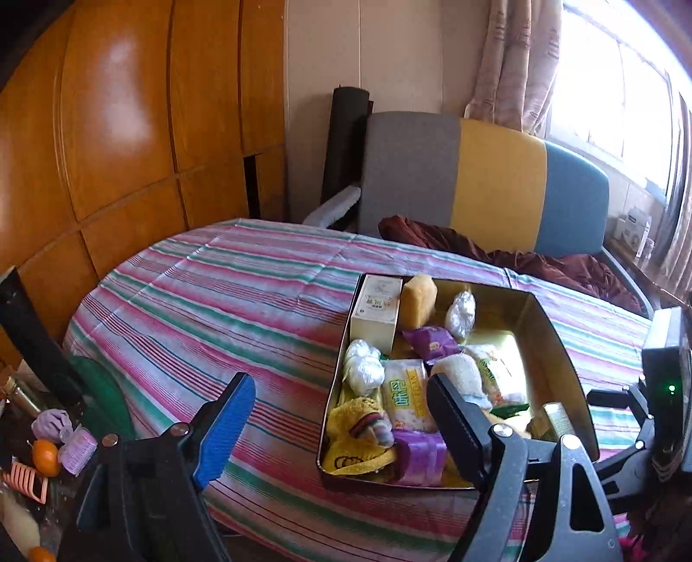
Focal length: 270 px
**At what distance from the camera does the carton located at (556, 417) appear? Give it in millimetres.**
177 millimetres

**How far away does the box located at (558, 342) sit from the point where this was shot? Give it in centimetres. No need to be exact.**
25 centimetres

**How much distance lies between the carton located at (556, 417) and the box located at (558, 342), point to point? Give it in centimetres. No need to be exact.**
12 centimetres

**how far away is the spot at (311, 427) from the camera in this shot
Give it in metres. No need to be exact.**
0.24 metres

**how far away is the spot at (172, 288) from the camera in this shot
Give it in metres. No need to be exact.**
0.44 metres

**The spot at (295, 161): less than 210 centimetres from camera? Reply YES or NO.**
YES

